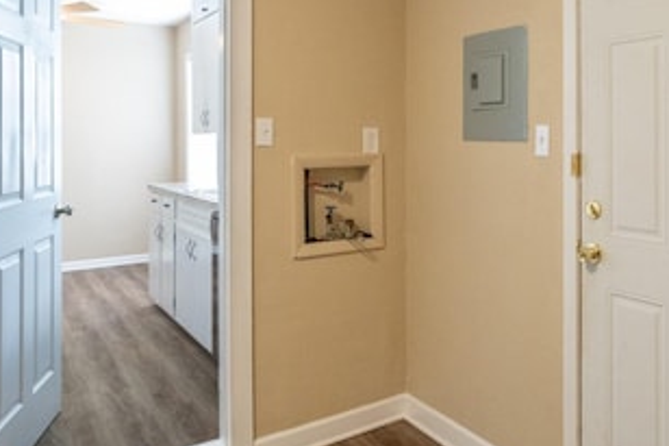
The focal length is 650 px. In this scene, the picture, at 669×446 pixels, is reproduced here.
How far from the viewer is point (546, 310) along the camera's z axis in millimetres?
2305

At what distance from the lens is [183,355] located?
4437mm

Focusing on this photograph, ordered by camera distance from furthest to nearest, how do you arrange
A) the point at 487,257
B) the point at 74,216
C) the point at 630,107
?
1. the point at 74,216
2. the point at 487,257
3. the point at 630,107

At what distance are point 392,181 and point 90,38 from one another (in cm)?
527

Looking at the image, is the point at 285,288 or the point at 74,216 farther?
the point at 74,216

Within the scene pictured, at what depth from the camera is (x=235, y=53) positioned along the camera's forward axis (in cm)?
272

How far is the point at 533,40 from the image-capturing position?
2308mm

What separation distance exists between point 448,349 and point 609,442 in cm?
94

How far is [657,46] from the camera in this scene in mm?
1814

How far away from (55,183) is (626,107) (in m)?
2.63

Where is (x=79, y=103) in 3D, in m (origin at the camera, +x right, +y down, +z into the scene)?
(-2.51, -1.22, 7.26)

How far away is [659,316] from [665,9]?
92cm

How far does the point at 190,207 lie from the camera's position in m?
4.52

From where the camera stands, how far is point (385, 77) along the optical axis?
306 centimetres

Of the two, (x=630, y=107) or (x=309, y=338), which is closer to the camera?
(x=630, y=107)

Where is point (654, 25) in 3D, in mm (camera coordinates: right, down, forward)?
(962, -596, 1818)

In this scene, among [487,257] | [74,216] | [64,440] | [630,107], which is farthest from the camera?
[74,216]

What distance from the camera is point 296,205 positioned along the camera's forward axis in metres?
2.86

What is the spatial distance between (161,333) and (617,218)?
3.72 meters

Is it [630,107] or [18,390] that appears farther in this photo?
[18,390]

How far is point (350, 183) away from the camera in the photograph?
10.3 ft

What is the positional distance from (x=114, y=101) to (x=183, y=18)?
1.14 meters

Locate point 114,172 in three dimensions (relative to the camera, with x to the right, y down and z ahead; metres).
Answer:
(-2.24, -0.52, 7.43)
